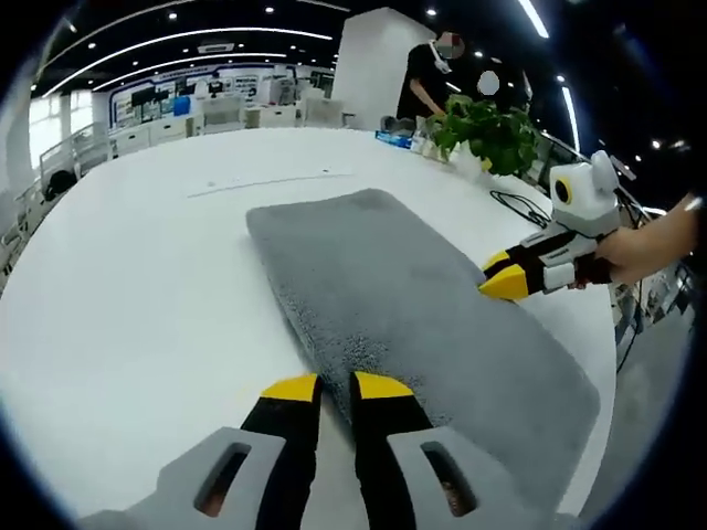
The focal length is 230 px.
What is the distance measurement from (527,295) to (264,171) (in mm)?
409

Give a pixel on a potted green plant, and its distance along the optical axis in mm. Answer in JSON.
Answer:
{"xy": [487, 134], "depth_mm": 495}

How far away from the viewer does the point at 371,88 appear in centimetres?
250.6

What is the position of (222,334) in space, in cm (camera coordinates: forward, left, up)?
(13.2, 8.0, -4.2)

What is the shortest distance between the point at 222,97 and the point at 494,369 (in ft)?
9.391

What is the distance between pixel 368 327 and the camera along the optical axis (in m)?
0.137

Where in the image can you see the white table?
[134, 286]

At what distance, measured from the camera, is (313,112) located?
2226 mm

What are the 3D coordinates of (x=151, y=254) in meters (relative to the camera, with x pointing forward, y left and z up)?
(0.170, 0.190, 0.014)

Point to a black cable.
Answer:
(519,204)

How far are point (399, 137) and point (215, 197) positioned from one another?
0.739 meters

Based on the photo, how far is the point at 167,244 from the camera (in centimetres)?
18.5

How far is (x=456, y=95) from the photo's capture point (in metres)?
0.558

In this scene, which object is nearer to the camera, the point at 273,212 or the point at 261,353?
the point at 261,353

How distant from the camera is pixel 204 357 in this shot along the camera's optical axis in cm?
11.7

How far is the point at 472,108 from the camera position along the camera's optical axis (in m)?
0.507

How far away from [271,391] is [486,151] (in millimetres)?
720

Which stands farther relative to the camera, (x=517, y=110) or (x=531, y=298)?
(x=517, y=110)

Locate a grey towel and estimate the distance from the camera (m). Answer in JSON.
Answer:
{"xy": [410, 298], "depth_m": 0.161}

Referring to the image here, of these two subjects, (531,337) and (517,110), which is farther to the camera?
(517,110)

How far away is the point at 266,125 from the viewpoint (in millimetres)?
2092
